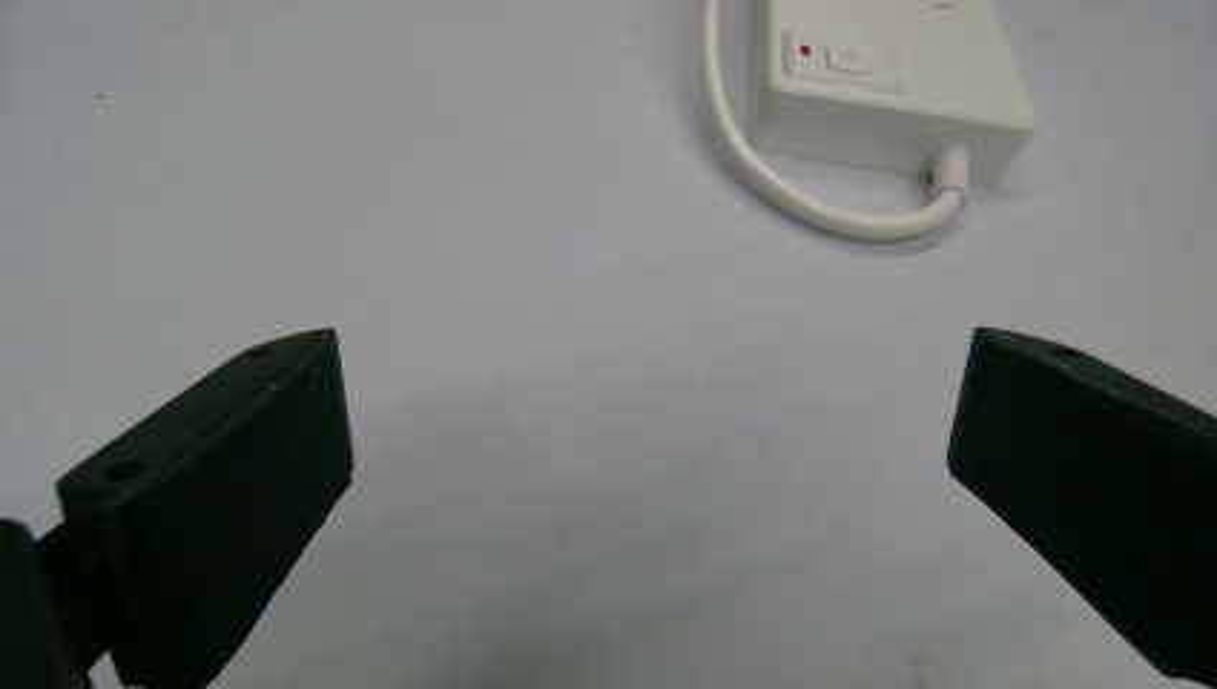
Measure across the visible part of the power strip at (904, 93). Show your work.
Physical span ≈ 8.8 cm
Opposite edges: (753, 93), (1026, 93)
Span in the image = 1026 - 753 = 273 px
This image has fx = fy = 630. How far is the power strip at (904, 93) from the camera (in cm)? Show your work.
Depth = focal length * physical span / span in the image = 630 * 8.8 / 273 = 20.3 cm
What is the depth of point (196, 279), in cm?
16.5
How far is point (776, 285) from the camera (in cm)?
17.9
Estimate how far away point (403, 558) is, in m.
0.129
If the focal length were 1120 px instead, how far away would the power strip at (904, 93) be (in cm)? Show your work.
Depth = focal length * physical span / span in the image = 1120 * 8.8 / 273 = 36.1 cm
